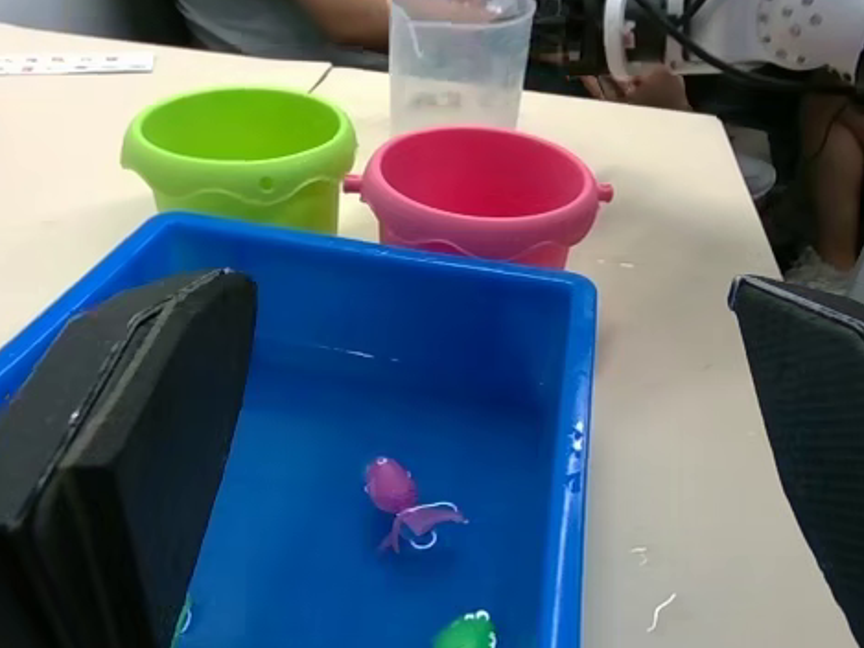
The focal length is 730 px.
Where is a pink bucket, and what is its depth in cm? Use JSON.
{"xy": [483, 192], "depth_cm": 41.8}
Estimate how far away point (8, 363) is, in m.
0.23
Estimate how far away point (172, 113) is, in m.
0.40
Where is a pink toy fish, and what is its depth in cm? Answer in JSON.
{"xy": [393, 490], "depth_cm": 27.0}
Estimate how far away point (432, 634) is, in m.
0.24
